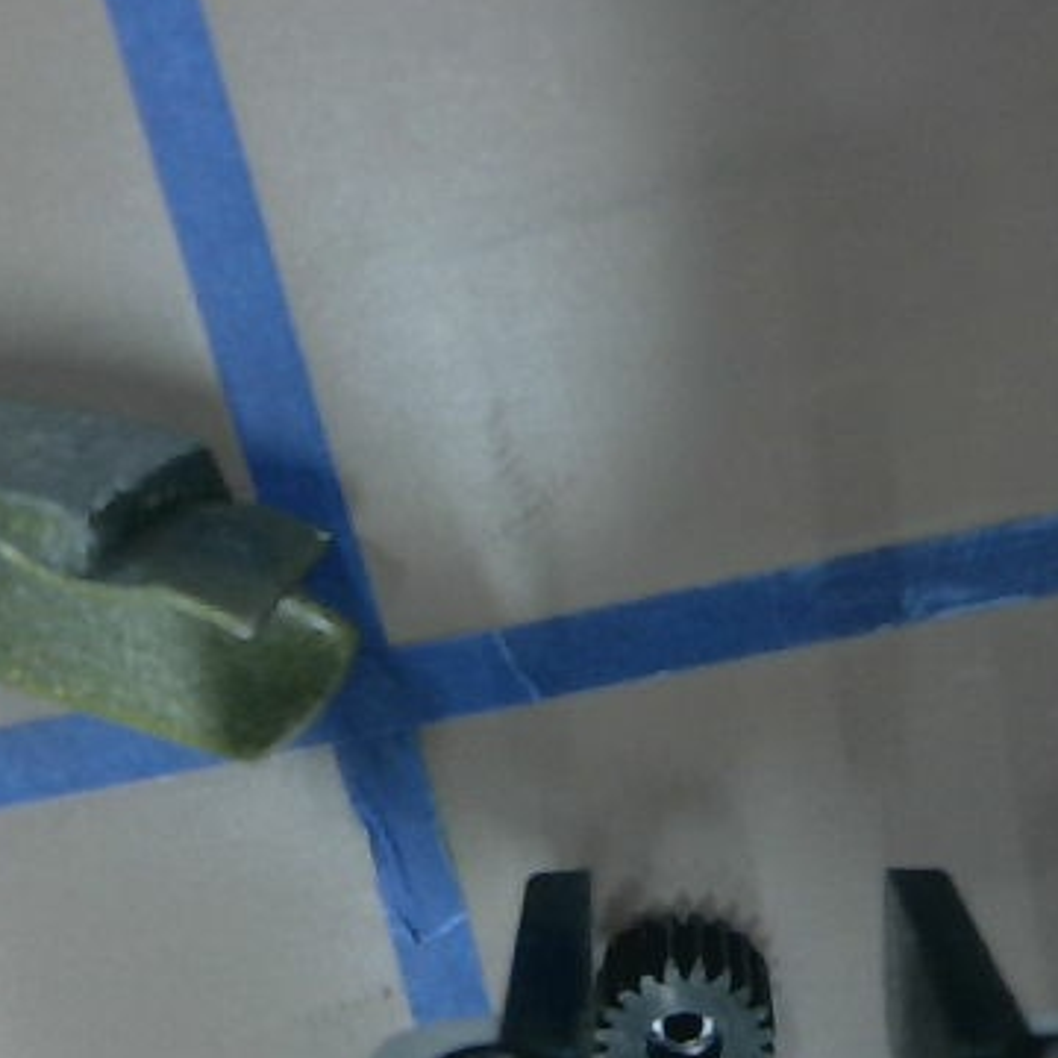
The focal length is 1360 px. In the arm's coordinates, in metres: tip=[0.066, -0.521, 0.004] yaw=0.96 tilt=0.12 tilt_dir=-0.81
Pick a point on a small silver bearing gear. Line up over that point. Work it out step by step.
Small silver bearing gear: at (686, 994)
Going straight down, the gripper lands at: (734, 932)
Gap right in the image ~ -0.006 m
Gap up in the image ~ -0.005 m
Image right, in the arm's axes = (cos(yaw), sin(yaw)) = (cos(0.96), sin(0.96)) = (0.574, 0.819)
Image up, in the arm's axes = (-sin(yaw), cos(yaw)) = (-0.819, 0.574)
Move = gap right * image right + gap up * image up = -0.006 * (0.574, 0.819) + (-0.005) * (-0.819, 0.574) = (0.001, -0.008) m
New position = tip + move = (0.066, -0.521) + (0.001, -0.008) = (0.067, -0.529) m
Length of the move = sqrt(0.001**2 + (-0.008)**2) = 0.008 m
Lined up to begin with (within 0.02 m)? 0.008 < 0.02, so yes
